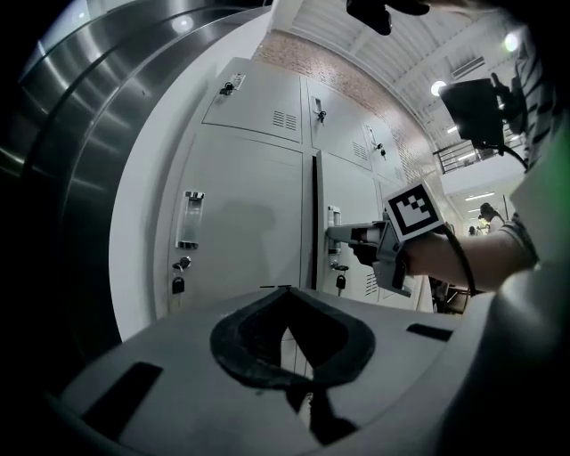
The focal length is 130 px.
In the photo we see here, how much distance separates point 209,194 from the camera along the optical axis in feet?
0.766

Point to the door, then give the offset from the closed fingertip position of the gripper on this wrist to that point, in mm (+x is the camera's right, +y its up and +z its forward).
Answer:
(352, 214), offset (176, 88, 238)

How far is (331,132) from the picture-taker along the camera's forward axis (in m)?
0.373

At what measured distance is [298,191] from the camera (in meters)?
0.299

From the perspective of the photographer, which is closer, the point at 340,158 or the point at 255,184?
the point at 255,184

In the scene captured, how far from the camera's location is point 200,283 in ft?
0.681

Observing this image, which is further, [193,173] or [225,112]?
[225,112]

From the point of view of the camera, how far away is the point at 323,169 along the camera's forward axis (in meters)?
0.316

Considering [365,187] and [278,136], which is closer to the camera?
[278,136]

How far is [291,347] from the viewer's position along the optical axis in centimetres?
24.0

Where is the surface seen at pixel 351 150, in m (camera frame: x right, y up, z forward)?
(0.223, 0.260, 0.393)

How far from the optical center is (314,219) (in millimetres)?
305

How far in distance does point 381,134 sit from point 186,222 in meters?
0.863

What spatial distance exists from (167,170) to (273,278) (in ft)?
1.008

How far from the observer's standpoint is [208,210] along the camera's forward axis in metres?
0.230

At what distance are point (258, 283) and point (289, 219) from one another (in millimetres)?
143

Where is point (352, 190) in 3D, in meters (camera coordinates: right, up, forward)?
(0.195, 0.107, 0.362)

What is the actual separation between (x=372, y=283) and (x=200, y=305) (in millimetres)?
442
